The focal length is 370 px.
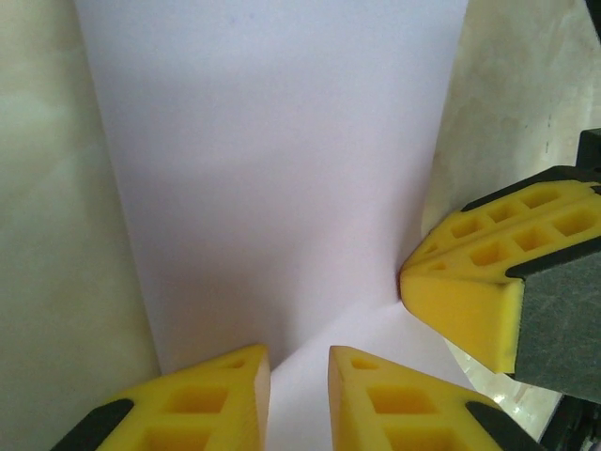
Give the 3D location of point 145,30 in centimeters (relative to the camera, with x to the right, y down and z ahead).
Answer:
(-2.7, -3.5, 6.5)

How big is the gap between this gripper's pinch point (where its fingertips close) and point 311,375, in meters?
0.017

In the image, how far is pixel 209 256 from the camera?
0.261ft

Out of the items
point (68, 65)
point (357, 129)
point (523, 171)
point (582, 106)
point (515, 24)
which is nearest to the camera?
point (68, 65)

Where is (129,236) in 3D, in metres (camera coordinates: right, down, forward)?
(-0.032, 0.001, 0.070)

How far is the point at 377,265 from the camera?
12.0 cm

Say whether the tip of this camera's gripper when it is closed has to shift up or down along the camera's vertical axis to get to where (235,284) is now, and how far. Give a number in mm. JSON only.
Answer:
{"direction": "up", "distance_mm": 22}

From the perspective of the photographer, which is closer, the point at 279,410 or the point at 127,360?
the point at 127,360

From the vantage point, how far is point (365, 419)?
59 mm

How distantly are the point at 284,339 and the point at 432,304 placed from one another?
5.1 cm

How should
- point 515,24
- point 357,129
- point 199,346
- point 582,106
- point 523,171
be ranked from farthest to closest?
1. point 582,106
2. point 523,171
3. point 515,24
4. point 357,129
5. point 199,346

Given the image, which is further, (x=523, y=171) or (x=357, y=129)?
(x=523, y=171)

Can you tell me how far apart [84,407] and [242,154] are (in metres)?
0.059

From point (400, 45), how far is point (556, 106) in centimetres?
14.7

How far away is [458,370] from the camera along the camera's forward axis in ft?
0.550

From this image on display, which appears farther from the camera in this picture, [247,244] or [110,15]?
[247,244]

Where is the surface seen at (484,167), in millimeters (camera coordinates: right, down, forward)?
(82, -26, 158)

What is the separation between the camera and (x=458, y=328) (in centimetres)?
11.2

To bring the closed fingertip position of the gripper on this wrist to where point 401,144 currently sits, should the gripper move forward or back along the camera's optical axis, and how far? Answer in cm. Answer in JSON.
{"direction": "forward", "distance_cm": 2.5}

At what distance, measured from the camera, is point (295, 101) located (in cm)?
8.8

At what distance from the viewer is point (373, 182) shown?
0.112 meters

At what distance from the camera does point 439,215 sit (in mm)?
140

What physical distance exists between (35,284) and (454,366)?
163 millimetres

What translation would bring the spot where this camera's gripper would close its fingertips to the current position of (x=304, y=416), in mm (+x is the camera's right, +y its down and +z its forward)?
(2, 21, 14)

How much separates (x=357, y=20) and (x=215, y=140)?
54mm

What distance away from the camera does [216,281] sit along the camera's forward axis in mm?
81

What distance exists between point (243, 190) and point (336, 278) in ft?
0.137
